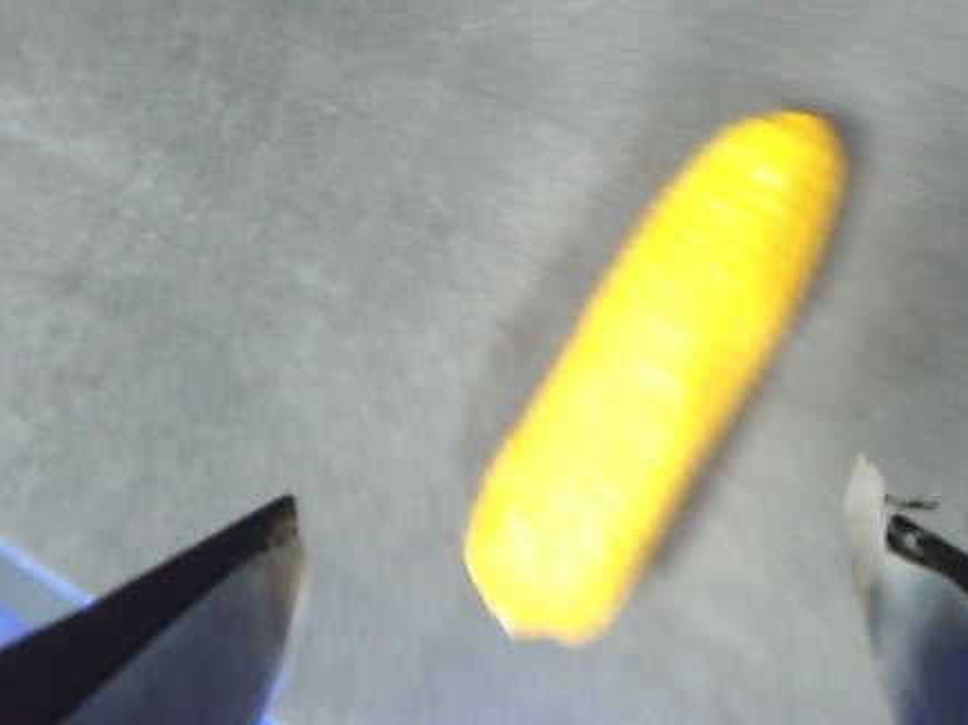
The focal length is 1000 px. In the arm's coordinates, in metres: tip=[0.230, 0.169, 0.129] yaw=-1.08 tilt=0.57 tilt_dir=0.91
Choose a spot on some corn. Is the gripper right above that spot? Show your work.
Corn: at (662, 376)
Going straight down, the gripper lands at: (701, 501)
Offset right in the picture ≈ -0.006 m
Offset up in the picture ≈ 0.028 m
Picture right, in the arm's axes = (cos(yaw), sin(yaw)) = (cos(-1.08), sin(-1.08)) = (0.471, -0.882)
Picture up, in the arm's axes = (-sin(yaw), cos(yaw)) = (0.882, 0.471)
Move = offset right × picture right + offset up × picture up = -0.006 × (0.471, -0.882) + 0.028 × (0.882, 0.471) = (0.022, 0.018) m
Target = tip + move = (0.230, 0.169) + (0.022, 0.018) = (0.252, 0.187) m
Length of the move = √(0.022² + 0.018²) = 0.028 m
Lined up (within 0.02 m)? 0.028 ≥ 0.02, so no
